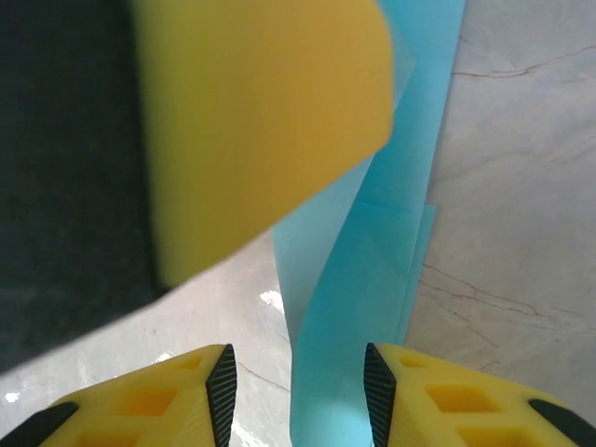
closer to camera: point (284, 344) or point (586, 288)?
Point (586, 288), by the look of it.

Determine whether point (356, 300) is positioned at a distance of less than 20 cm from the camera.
yes

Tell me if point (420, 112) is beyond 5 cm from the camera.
yes

